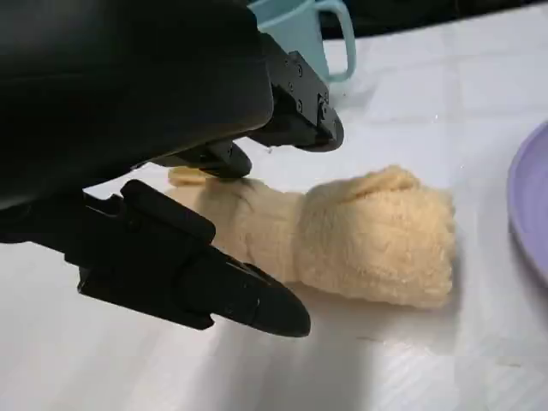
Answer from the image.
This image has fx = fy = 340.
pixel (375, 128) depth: 285mm.
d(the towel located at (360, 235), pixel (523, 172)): 115mm.
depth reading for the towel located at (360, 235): 146mm.
